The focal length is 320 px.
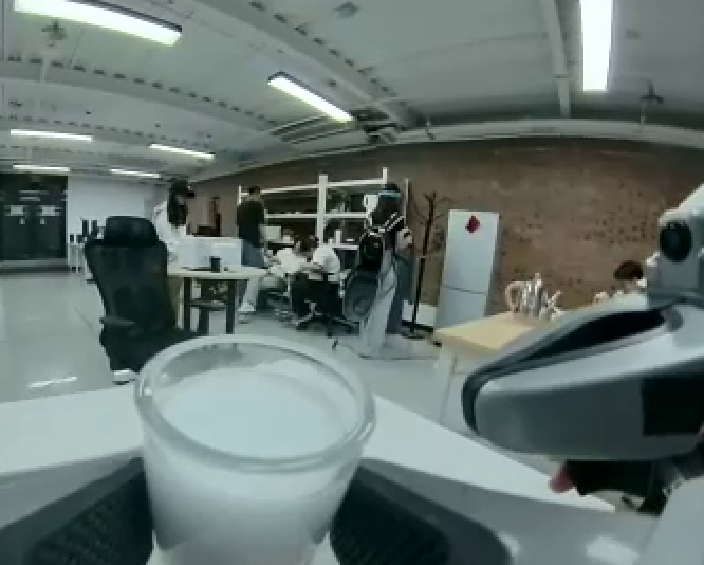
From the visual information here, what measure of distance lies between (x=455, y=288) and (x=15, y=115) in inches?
239.32

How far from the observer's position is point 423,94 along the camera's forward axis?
3.447 m

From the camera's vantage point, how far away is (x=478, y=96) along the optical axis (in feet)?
10.907

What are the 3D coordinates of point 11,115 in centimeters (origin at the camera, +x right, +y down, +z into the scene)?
(-442.4, -257.2, 253.2)

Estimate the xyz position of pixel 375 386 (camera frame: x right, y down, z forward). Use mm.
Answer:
(197, 773, 2393)

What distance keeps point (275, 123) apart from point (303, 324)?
2955mm

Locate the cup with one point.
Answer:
(254,443)

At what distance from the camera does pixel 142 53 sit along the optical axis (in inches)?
88.28

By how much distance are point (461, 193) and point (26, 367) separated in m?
4.691

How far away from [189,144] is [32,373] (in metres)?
4.574

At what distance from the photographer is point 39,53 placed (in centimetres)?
169.4

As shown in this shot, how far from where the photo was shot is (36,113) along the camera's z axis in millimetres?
2731

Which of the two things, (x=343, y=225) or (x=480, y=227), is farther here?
(x=343, y=225)

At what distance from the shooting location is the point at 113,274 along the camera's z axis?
124.6cm

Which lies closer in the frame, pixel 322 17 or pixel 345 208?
pixel 322 17

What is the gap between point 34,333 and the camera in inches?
80.57

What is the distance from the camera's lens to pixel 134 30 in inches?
58.10

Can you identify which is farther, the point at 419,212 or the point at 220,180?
the point at 220,180
